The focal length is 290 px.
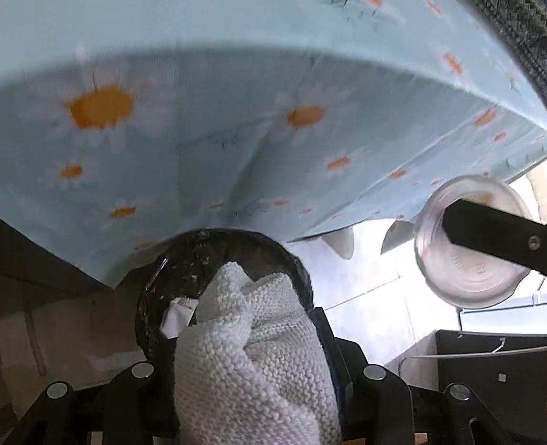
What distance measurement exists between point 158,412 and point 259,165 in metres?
0.172

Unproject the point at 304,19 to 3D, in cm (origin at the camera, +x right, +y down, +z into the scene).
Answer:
(1.4, -8.7, 10.5)

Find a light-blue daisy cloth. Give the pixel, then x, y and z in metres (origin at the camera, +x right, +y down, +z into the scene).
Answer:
[212, 42], at (-0.020, -0.062, 0.086)

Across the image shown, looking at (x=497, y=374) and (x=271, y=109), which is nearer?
(x=271, y=109)

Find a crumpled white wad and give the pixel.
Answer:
[255, 378]

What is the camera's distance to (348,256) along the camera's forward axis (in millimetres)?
1118

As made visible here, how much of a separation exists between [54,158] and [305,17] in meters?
0.129

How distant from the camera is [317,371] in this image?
0.069 m

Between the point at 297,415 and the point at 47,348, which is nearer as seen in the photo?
the point at 297,415

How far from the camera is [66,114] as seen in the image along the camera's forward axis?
0.282 ft

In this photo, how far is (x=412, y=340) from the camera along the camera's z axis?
1138mm

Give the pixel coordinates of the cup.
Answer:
(475, 276)

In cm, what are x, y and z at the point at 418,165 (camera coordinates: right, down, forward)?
(17.3, -7.0, 31.9)

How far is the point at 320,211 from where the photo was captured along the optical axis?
417mm

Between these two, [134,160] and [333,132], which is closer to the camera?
[134,160]

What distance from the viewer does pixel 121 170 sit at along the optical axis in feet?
0.479

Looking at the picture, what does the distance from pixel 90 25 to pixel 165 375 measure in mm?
116

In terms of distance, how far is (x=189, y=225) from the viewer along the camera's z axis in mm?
335

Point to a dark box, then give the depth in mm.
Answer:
[498,378], 780 mm

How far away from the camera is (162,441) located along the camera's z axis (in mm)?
62

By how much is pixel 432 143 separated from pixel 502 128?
11.3cm

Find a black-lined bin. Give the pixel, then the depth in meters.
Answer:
(182, 257), 0.407 meters
